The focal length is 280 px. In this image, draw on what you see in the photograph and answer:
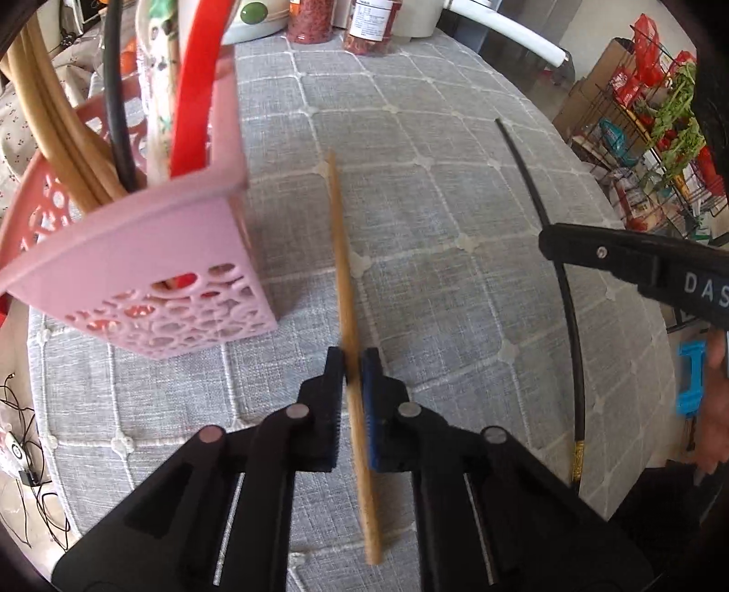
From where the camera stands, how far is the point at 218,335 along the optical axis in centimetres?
11.0

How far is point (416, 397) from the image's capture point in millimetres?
124

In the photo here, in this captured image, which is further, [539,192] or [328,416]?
[539,192]

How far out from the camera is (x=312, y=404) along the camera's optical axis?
8.4cm

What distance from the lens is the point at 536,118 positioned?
26.1 centimetres

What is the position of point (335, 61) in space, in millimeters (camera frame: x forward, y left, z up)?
(231, 18, 244)

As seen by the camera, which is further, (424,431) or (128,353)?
(128,353)

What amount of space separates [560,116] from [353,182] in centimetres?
107.4

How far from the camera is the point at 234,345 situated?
0.398 feet

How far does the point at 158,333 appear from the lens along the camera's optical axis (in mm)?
84

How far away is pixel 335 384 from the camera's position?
0.094 m

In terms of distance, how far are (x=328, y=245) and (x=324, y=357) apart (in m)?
0.059

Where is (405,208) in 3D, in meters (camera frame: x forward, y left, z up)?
(0.165, -0.032, 0.047)

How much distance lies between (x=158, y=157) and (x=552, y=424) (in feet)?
0.751

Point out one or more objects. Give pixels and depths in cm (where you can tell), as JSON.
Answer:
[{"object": "pink perforated basket", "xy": [151, 254], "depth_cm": 4.6}, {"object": "black chopstick", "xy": [567, 297]}, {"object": "wooden chopstick", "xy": [342, 254], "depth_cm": 14.2}]

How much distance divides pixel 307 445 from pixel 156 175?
9.6 cm

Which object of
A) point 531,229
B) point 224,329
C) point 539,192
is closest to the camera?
point 224,329

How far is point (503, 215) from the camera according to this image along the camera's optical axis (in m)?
0.178
